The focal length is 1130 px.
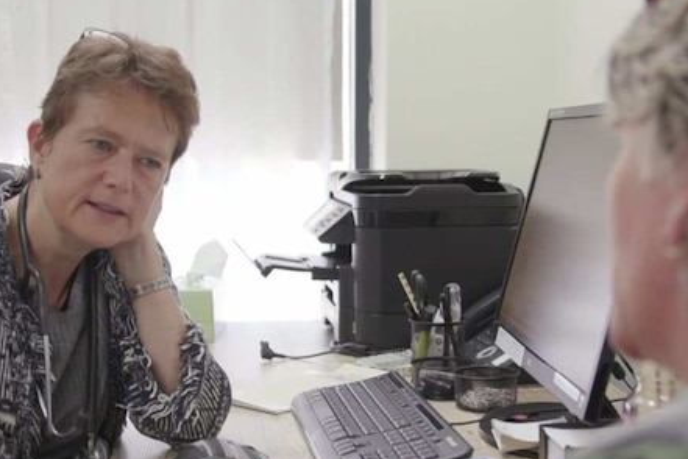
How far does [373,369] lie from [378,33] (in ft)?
3.80

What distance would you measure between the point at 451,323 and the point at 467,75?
991 mm

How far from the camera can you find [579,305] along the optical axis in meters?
1.36

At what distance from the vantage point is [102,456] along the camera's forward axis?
1.60m

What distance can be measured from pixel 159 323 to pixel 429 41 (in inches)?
49.9

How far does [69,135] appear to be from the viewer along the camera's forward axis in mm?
1645

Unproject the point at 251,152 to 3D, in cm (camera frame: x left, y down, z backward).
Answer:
(24, -20, -300)

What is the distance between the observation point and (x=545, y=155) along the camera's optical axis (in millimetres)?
1668

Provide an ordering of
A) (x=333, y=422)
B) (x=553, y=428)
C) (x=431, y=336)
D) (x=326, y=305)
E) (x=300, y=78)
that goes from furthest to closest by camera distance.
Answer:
(x=300, y=78) → (x=326, y=305) → (x=431, y=336) → (x=333, y=422) → (x=553, y=428)

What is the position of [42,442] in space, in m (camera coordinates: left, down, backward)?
(0.41, 0.29, -1.56)

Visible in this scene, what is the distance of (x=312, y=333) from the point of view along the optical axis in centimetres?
258

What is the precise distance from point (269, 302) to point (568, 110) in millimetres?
1614

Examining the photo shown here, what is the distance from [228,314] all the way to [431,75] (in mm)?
843

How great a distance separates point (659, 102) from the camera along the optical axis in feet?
2.06

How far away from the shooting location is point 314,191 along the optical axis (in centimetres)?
303

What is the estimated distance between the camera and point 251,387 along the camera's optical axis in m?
1.98

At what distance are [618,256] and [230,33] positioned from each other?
93.5 inches

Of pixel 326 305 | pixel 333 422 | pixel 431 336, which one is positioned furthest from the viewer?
pixel 326 305

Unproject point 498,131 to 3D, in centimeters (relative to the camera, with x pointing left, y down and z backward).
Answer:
(-38, -24, -277)

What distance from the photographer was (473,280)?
7.17 ft

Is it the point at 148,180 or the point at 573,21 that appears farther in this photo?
the point at 573,21

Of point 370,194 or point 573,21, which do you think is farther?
point 573,21

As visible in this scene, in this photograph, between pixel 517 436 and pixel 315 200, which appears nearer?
pixel 517 436
